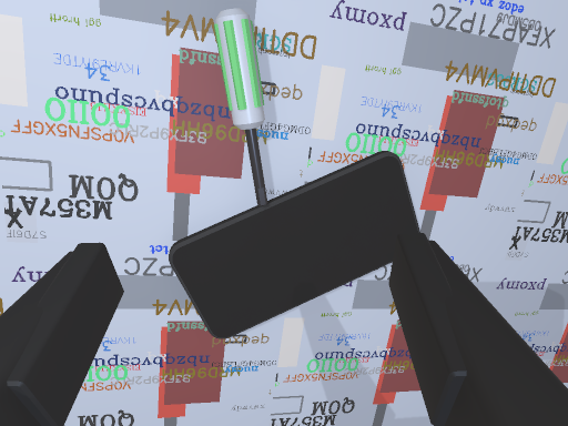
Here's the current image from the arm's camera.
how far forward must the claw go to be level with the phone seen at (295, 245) 10.2 centimeters
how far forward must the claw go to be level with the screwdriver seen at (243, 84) 11.5 centimeters
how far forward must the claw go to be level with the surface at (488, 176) 14.5 centimeters
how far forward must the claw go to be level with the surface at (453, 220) 13.2 centimeters
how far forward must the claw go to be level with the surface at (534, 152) 15.5 centimeters
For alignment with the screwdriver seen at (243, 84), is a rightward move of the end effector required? no
